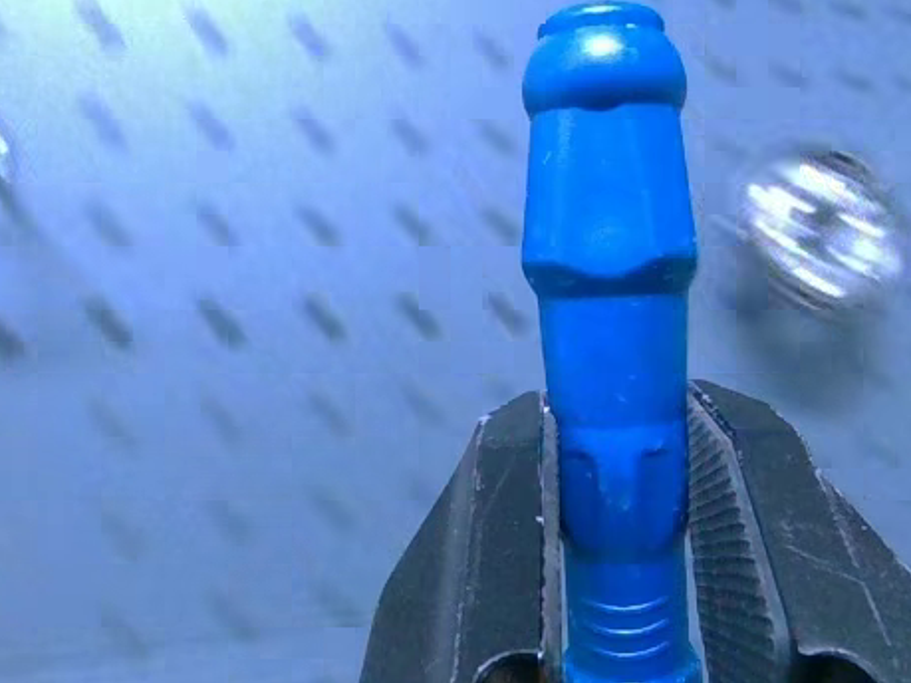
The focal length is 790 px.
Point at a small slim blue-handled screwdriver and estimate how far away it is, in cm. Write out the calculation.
Location: (610, 231)
Edges: (546, 373), (685, 371)
Apparent span = √((685 − 546)² + (373 − 371)²) = 139 px
Physical span ≈ 1.7 cm
Distance = focal length × physical span ÷ apparent span = 790 × 1.7 ÷ 139 = 9.7 cm
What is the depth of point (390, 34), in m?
0.218
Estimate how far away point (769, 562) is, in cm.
6.7
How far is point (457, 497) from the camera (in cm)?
7.7
